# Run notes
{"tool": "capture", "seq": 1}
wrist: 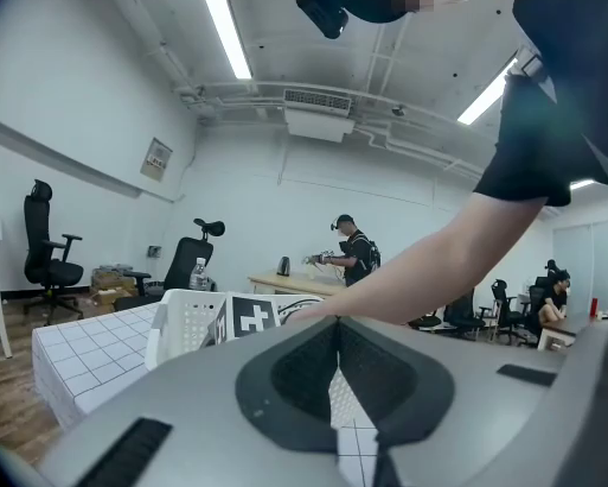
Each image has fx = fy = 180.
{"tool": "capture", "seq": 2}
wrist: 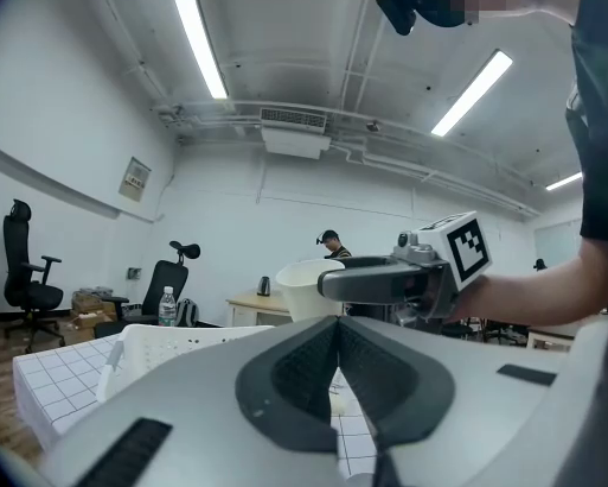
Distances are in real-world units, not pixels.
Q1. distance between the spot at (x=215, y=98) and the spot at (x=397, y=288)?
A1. 2.89 meters

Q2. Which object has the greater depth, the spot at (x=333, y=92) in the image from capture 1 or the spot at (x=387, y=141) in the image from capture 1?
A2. The spot at (x=387, y=141) in the image from capture 1

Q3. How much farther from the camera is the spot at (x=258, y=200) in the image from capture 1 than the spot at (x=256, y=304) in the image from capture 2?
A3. 1.11 meters

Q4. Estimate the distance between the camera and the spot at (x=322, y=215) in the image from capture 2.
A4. 2.71 meters

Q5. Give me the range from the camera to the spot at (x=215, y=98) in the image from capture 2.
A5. 1.87 meters

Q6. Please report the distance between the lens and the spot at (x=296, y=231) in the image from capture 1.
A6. 2.71 meters

